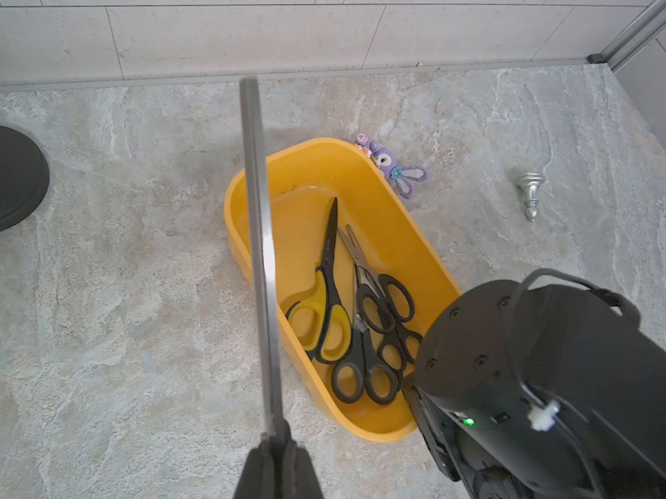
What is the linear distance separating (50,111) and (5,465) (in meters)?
0.317

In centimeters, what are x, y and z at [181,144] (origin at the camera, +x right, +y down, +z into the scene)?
(-17.0, -10.9, 39.5)

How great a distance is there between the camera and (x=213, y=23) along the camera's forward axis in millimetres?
406

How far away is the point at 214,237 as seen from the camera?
36.9 centimetres

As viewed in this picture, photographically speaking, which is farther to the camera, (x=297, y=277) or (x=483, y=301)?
(x=297, y=277)

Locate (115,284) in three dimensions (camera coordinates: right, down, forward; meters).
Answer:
(-0.202, 0.031, 0.324)

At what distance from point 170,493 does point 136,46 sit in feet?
1.393

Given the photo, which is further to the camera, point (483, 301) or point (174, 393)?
point (174, 393)

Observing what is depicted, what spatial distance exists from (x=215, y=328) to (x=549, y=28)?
618 mm

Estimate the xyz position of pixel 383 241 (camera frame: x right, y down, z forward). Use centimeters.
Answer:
(4.8, -0.8, 40.0)

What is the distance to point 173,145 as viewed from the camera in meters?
0.392

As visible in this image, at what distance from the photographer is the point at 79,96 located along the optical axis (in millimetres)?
380

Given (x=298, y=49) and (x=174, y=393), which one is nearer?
(x=174, y=393)

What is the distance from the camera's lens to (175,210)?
1.201ft

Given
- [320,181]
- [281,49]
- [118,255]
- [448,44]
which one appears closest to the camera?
[118,255]

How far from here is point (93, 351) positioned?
0.985ft

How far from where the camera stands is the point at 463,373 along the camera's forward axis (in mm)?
178

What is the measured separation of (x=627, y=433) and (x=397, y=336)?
24.1 cm

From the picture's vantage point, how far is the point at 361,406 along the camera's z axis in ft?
1.133

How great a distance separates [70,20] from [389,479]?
51.8cm

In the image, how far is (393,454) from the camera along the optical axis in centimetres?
34.5

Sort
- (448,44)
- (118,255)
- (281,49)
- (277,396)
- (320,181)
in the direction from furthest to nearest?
(448,44) > (281,49) > (320,181) > (118,255) > (277,396)

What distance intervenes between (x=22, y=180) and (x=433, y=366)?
1.251 ft
